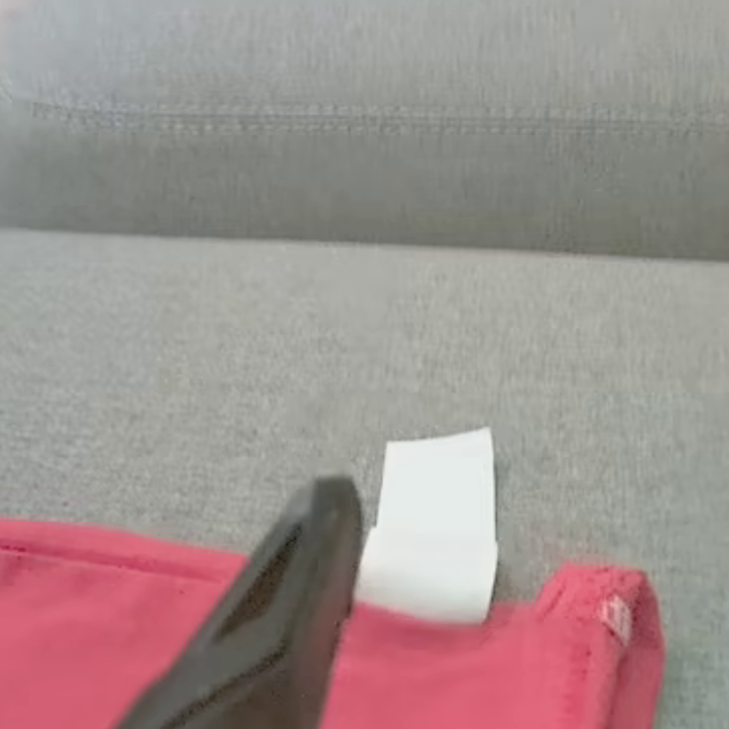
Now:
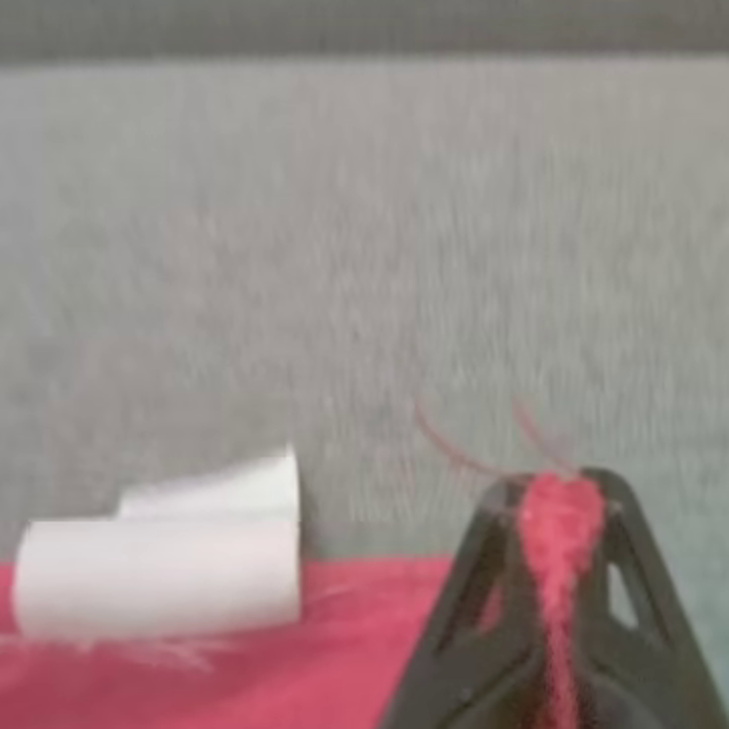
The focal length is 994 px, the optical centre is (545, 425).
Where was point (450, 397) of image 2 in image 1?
[585, 452]
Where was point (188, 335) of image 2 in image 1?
[410, 406]
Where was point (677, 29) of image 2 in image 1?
[712, 248]
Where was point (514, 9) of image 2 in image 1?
[589, 226]
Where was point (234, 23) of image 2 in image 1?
[374, 223]
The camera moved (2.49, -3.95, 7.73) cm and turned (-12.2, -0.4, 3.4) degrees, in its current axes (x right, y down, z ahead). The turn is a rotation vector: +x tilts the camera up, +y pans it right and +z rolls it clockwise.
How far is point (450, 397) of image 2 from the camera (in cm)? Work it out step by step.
Same point in image 1: (585, 452)
Lens distortion: small
With the camera's turn undone = (585, 452) rotated by (12.2, 0.4, -3.4) degrees = (588, 236)
Disparity in y = 236 - 397 = -161 px
Pixels from centre = 236 - 425 = -189 px
Depth = (focal length * move down - pixels from centre * move ahead) / disparity = (994 * (-3.95) - (-189) * 7.73) / (-161) = (-3926.3 - (-1460.97)) / (-161) = -2465.33 / (-161) = 15.3 cm
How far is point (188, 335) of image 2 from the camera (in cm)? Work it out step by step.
Same point in image 1: (410, 406)
Lens distortion: small
With the camera's turn undone = (410, 406) rotated by (12.2, 0.4, -3.4) degrees = (406, 199)
Disparity in x = 406 - 188 = 218 px
Pixels from centre = 406 - 545 = -139 px
Depth = (focal length * move right - pixels from centre * move ahead) / disparity = (994 * 2.49 - (-139) * 7.73) / 218 = (2475.06 - (-1074.47)) / 218 = 3549.53 / 218 = 16.3 cm
